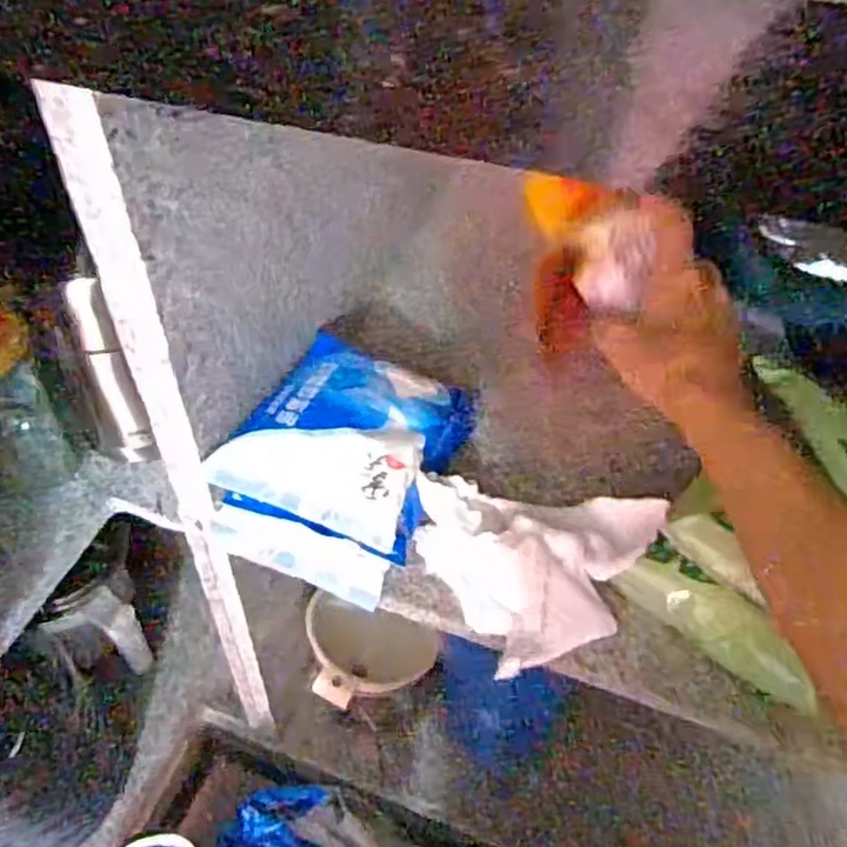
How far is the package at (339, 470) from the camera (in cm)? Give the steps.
Edge pixels: (384, 360), (274, 569)
Actual span ≈ 15.7 cm
Span in pixels = √((384 − 274)² + (569 − 360)²) = 236 px
Focal length ≈ 780 px
Distance = focal length × actual span ÷ span in pixels = 780 × 15.7 ÷ 236 = 51.9 cm
